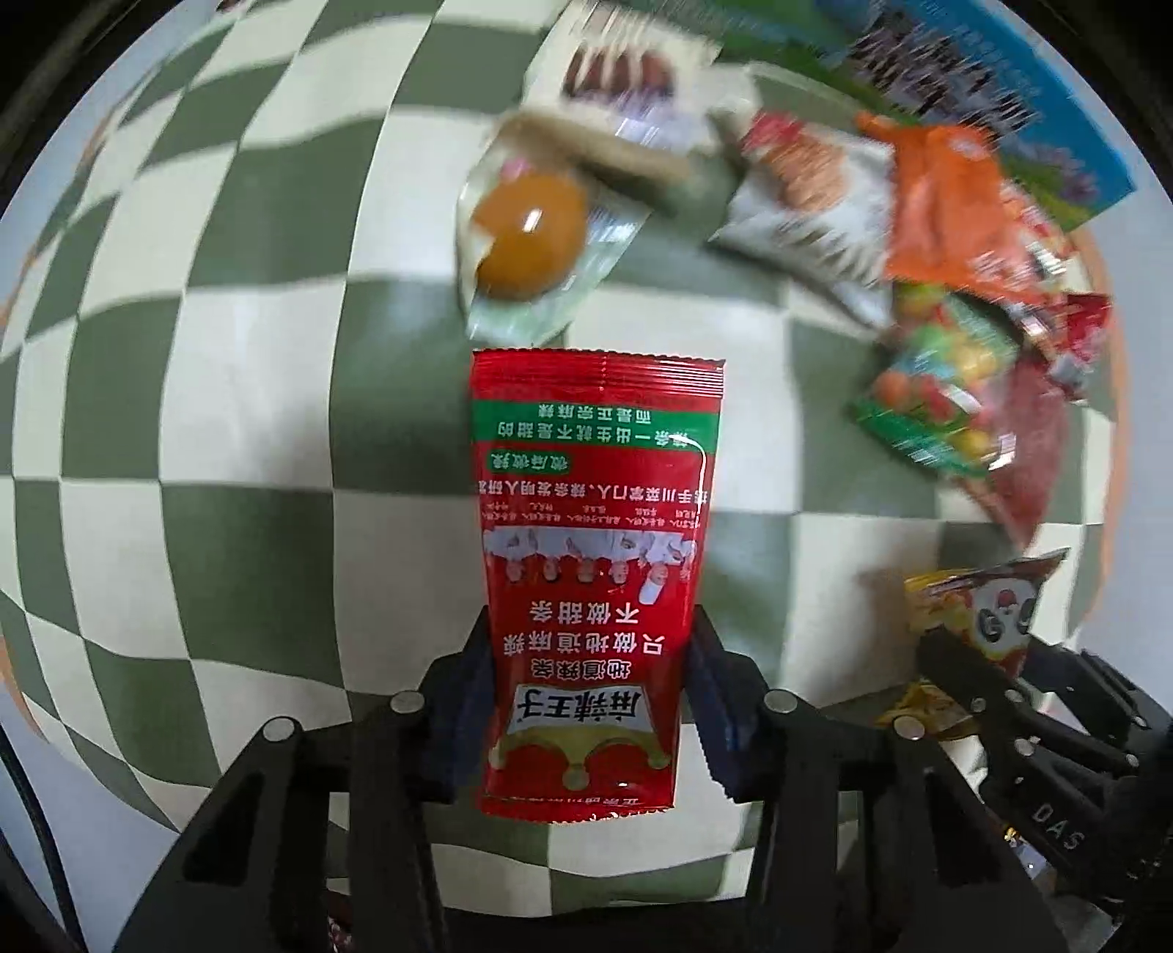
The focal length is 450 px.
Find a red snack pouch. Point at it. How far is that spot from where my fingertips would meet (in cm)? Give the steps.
Where the fingertips would meet: pixel (592, 614), depth ≈ 13.1 cm
Red snack pouch: pixel (596, 448), depth ≈ 9.0 cm
Ahead = object depth − fingertip depth = 9.0 − 13.1 = -4.1 cm
Right of the fingertips ≈ 0.1 cm
Down from the fingertips ≈ -4.5 cm
Total distance = √(ahead² + right² + down²) = √((-4.1)² + 0.1² + (-4.5)²) = 6.1 cm
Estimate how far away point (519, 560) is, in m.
0.093
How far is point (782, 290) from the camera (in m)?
0.201
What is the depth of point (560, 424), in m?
0.089
